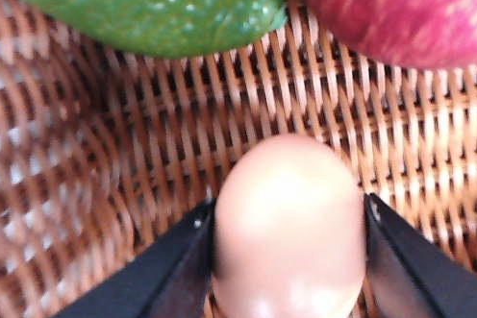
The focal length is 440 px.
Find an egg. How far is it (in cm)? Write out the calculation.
Position in the image: (290, 254)
Endpoints: (213, 235), (364, 235)
Size in pixels = 364 - 213 = 151 px
Physical size ≈ 3.8 cm
Depth = focal length · physical size / size in pixels = 440 · 3.8 / 151 = 11.1 cm
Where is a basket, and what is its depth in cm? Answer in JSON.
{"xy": [102, 141], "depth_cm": 13.4}
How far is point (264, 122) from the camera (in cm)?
14.1
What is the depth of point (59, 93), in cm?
12.4
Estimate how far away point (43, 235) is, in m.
0.113
